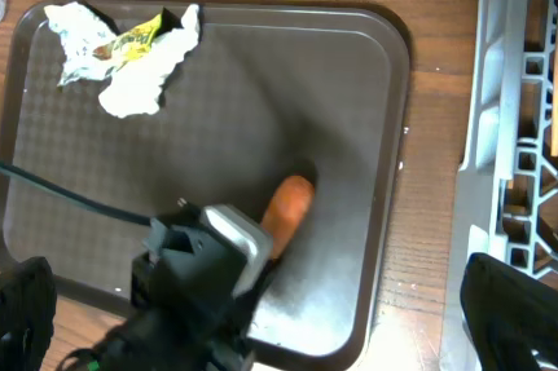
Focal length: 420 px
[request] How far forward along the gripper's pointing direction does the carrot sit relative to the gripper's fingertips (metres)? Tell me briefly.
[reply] Roughly 0.205 meters.
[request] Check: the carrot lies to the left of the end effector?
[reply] no
